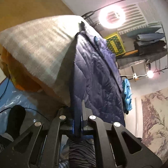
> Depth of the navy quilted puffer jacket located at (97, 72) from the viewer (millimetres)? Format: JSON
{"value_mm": 348}
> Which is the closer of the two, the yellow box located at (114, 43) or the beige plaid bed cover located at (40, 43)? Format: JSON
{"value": "beige plaid bed cover"}
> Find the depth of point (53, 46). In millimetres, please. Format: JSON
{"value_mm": 215}
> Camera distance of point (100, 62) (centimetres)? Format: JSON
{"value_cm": 38.1}
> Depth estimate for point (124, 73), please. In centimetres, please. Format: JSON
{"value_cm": 179.4}
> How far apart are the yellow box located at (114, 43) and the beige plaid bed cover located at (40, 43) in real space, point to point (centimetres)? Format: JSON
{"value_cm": 118.4}
